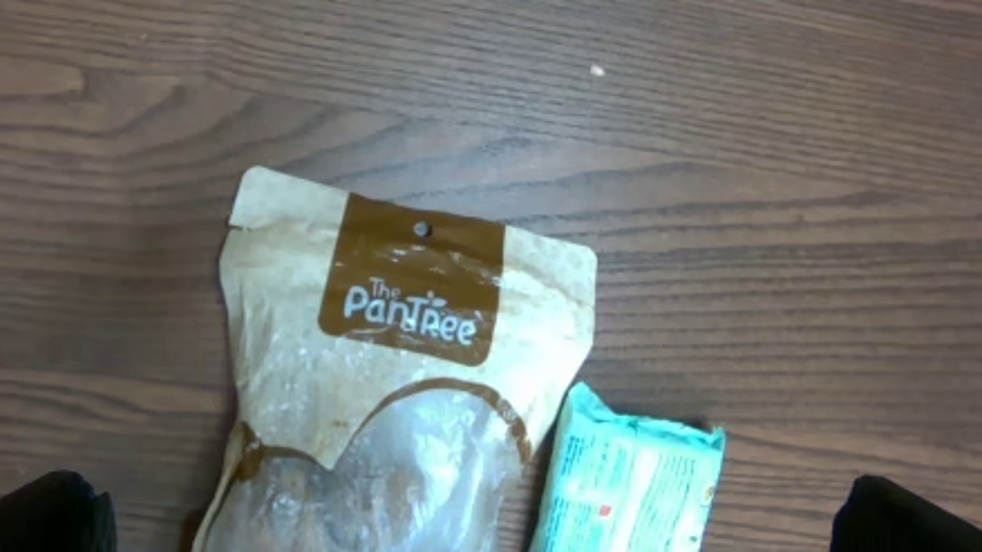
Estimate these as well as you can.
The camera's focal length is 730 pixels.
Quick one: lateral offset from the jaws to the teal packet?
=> Right: 7.6 cm.
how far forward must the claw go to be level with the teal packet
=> About 16.3 cm.
